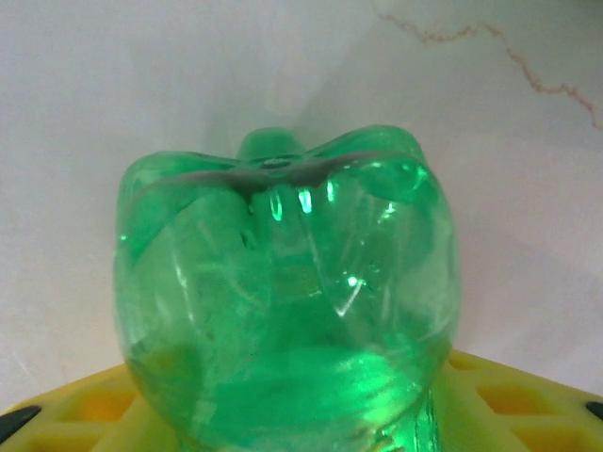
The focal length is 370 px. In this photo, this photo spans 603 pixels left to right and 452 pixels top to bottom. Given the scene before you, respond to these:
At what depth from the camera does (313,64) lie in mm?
90

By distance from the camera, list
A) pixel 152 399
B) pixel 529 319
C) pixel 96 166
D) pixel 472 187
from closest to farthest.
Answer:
pixel 152 399, pixel 96 166, pixel 472 187, pixel 529 319

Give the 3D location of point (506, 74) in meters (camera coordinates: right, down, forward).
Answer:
(0.057, -0.042, 0.103)

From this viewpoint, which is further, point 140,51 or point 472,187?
point 472,187

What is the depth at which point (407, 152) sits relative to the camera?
104 mm

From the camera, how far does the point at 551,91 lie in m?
0.108

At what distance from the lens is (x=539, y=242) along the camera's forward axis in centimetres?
12.7

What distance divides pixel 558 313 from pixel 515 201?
5.6cm

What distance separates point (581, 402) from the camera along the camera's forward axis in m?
0.062

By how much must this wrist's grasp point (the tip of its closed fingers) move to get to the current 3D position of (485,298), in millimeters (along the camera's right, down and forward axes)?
(63, -9, 36)

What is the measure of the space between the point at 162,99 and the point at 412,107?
0.209ft

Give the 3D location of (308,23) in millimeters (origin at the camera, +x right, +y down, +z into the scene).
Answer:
(2, -48, 87)

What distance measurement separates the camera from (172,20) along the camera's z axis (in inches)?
3.15

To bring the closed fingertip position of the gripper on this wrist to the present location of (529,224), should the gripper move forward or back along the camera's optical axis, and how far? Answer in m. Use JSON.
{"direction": "forward", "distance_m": 0.030}

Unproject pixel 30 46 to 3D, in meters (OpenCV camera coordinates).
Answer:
(-0.056, -0.037, 0.076)

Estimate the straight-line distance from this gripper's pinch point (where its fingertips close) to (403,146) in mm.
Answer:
63

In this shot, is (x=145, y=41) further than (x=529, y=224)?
No

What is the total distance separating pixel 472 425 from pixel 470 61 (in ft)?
0.290

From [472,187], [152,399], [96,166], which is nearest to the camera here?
[152,399]

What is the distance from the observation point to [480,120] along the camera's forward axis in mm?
106

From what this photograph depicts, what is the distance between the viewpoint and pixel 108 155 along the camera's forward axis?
86mm

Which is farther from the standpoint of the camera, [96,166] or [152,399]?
[96,166]

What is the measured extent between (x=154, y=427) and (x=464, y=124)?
0.342 feet

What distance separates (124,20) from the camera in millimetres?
78

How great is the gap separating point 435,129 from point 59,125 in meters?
0.094

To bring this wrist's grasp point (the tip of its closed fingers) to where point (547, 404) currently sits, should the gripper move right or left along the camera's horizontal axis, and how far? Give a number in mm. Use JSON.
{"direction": "right", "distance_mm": 40}
